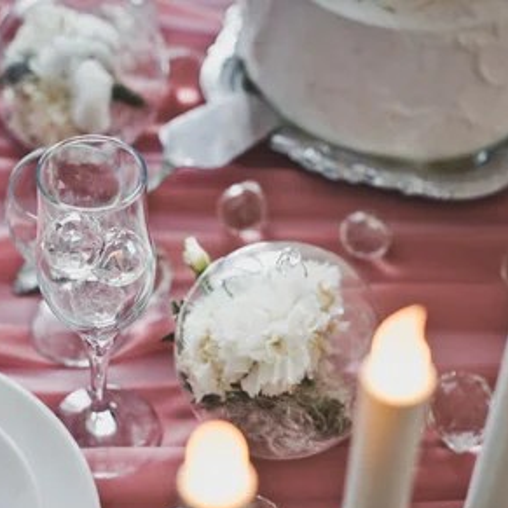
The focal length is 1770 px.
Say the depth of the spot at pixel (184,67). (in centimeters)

Somewhere near 122.0 cm.

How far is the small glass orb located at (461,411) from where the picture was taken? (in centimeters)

98.3 cm from the camera.

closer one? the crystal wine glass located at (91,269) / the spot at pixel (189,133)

The nearer one is the crystal wine glass located at (91,269).

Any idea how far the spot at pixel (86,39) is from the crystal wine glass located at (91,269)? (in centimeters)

It comes to 23.9 cm.

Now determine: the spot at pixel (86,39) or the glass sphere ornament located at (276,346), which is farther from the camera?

The more distant is the spot at pixel (86,39).

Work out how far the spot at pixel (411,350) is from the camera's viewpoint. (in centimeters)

Somewhere near 63.0 cm.

